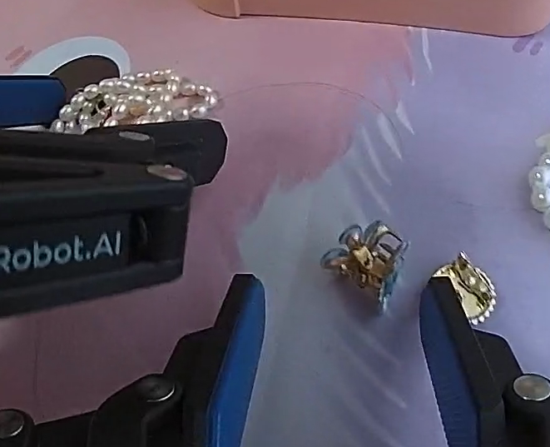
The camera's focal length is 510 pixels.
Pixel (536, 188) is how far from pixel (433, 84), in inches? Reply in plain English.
roughly 2.2 inches
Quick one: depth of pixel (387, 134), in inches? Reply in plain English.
About 6.6 inches.
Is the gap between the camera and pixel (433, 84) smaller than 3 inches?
No.
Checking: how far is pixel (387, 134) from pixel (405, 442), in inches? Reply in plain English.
My estimate is 3.9 inches.
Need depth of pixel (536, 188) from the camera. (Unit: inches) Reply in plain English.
Around 5.7 inches.
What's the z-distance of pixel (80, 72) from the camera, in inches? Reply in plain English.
Looks like 8.0 inches.
